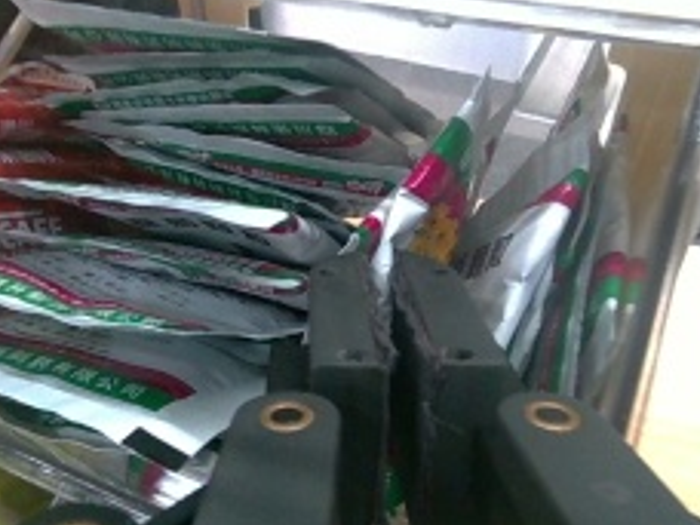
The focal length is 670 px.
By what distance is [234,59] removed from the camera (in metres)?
0.130

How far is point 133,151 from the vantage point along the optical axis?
0.142m

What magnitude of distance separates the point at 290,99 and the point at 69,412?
72mm

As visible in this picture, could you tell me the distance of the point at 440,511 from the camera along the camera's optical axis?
0.077m

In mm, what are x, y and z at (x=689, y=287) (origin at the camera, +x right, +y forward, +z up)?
(207, 416, -15)

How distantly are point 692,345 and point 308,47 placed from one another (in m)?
0.334

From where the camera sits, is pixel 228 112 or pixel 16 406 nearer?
pixel 16 406

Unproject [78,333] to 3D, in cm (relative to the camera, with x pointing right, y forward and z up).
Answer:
(-5.2, 12.4, -1.3)

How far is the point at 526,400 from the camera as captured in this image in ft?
0.243

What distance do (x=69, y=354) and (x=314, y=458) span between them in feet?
0.239

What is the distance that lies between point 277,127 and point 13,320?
63 millimetres

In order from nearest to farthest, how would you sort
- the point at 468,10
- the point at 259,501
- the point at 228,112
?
1. the point at 259,501
2. the point at 468,10
3. the point at 228,112

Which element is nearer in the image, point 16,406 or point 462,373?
point 462,373

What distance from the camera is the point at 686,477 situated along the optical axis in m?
0.320

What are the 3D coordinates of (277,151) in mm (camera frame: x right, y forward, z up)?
(-15, 138, 23)

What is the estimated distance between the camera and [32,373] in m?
0.113

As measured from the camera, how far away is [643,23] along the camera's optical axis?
0.332 ft

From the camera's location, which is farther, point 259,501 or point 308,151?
point 308,151

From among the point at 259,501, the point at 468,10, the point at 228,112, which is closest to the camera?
the point at 259,501

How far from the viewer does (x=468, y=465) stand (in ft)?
0.255

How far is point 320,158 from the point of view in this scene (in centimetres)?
13.5

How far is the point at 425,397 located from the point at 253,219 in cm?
4.7
